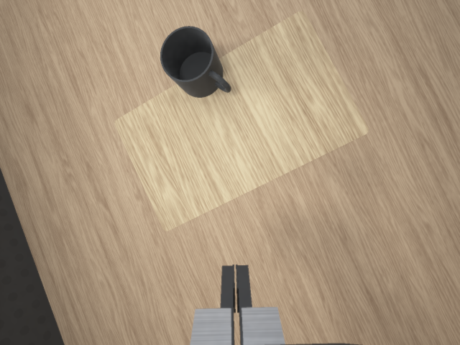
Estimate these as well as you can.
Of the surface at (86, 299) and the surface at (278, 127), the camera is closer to the surface at (278, 127).
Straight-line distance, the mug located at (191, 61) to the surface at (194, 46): 0.030m.
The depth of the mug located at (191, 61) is 0.455m.
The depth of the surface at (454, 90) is 0.386m.
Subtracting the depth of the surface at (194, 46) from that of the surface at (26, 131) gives 0.091m.
